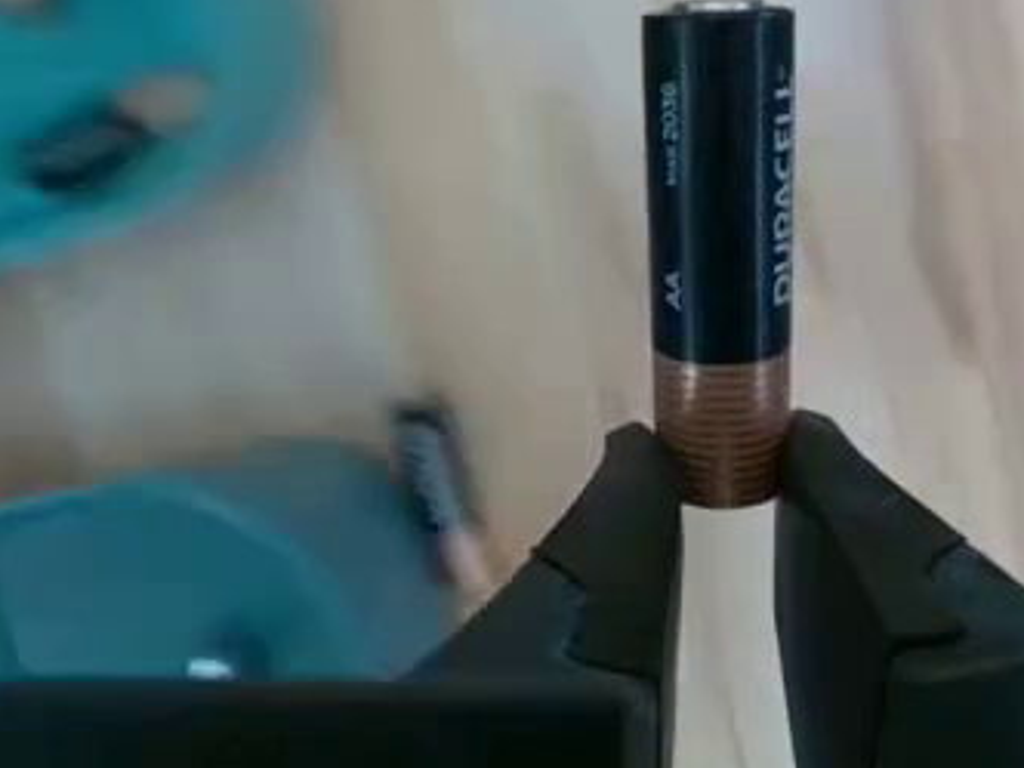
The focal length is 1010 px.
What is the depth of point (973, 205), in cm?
22.1
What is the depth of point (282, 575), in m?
0.247
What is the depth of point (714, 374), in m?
0.089
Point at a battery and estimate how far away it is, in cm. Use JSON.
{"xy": [714, 38], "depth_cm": 8.1}
